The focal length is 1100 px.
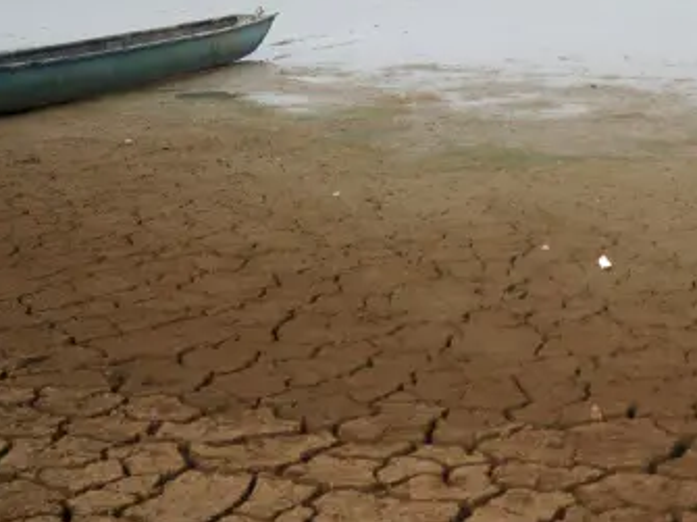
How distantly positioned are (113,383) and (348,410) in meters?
1.02

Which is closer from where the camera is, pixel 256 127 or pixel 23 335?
pixel 23 335

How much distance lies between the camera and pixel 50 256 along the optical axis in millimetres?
6432

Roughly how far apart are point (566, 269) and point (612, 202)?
163 centimetres

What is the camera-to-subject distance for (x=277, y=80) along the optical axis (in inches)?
572

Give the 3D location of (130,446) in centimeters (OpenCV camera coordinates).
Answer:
(-77, 66, 389)

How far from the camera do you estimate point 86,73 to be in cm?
1235

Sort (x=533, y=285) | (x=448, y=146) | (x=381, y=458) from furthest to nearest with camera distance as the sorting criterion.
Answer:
(x=448, y=146) → (x=533, y=285) → (x=381, y=458)

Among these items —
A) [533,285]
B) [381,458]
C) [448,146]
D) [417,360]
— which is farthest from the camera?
[448,146]

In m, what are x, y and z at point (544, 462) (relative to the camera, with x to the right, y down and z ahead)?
(0.66, 0.68, 3.65)

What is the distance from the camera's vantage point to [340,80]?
14.4m

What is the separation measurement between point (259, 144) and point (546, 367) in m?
5.70

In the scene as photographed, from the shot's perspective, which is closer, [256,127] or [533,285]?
[533,285]

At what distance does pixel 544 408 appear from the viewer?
13.5ft

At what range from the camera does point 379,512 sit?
3344mm

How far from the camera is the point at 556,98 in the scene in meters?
12.4

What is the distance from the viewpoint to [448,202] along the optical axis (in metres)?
7.45

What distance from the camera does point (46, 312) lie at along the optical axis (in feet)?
17.8

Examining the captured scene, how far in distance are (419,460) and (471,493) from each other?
308 mm

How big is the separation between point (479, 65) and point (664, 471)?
1264 cm

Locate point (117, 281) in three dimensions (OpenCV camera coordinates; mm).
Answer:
(-1226, 116, 5907)

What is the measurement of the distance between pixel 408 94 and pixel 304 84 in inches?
68.1

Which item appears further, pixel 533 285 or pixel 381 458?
pixel 533 285
